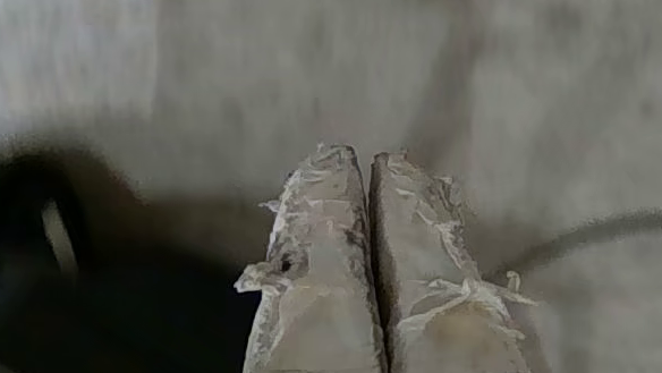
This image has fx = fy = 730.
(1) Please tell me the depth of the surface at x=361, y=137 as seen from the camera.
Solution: 510 millimetres
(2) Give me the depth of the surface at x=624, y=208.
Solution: 503 millimetres
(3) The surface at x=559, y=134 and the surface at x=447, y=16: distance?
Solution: 108 millimetres
